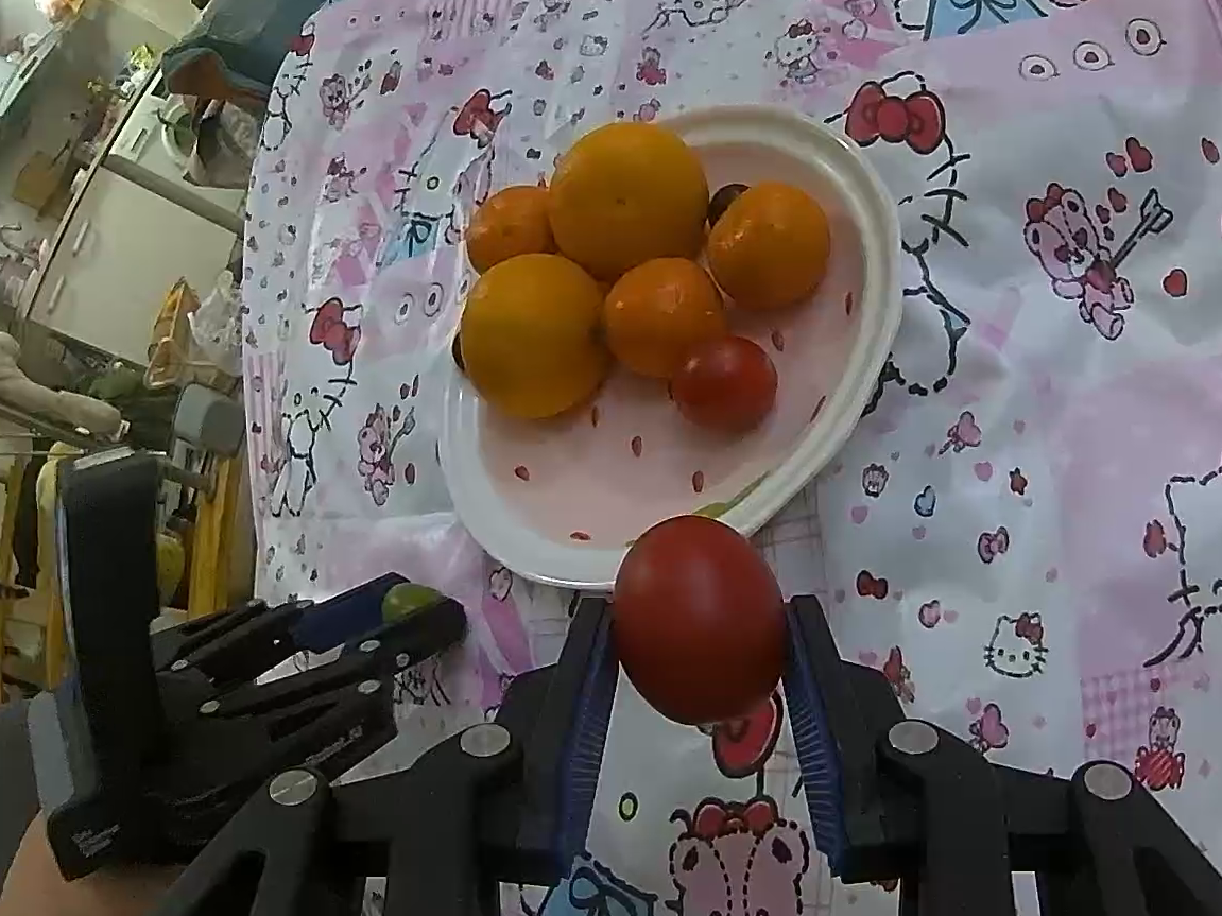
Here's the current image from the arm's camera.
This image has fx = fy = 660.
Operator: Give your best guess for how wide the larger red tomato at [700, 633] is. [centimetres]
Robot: 3.0cm
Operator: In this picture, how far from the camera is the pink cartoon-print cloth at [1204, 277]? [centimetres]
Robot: 14.8cm
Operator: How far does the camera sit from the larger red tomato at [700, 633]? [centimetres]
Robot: 10.8cm
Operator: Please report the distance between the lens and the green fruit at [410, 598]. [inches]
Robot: 9.5in
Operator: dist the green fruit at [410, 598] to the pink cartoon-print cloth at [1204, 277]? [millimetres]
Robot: 305mm
